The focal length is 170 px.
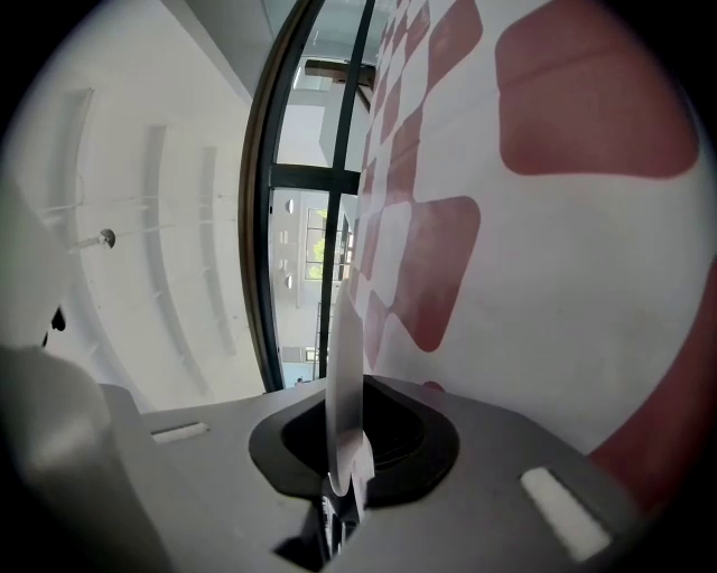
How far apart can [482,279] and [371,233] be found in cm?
17.5

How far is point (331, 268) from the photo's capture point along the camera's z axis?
0.450m

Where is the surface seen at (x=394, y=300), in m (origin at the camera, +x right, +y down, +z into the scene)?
(0.030, 0.008, 0.139)

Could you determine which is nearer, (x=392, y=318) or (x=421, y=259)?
(x=421, y=259)

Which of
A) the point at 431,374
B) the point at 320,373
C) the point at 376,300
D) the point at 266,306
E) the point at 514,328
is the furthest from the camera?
the point at 320,373

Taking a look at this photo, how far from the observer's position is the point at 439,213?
8.5 cm

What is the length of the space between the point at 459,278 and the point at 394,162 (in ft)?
0.464

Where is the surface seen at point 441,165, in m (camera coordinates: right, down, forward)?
(0.048, -0.072, 0.079)

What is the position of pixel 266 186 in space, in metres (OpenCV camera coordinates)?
(-0.221, -0.248, 0.336)

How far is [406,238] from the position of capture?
124mm

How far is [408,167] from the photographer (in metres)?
0.118

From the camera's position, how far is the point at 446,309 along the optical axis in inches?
3.12

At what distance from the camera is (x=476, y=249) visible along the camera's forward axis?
0.062 m

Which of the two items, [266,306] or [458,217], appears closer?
[458,217]

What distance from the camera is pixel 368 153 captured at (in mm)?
252

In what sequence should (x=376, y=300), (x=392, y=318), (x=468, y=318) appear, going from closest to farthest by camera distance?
1. (x=468, y=318)
2. (x=392, y=318)
3. (x=376, y=300)

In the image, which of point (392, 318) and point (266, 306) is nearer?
point (392, 318)

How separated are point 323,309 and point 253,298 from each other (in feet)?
0.656

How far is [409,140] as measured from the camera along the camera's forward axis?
112mm

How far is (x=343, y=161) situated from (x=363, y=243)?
262mm

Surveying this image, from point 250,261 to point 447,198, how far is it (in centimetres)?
44.6

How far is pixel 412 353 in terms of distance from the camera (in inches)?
4.22

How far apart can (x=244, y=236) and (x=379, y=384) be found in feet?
1.448
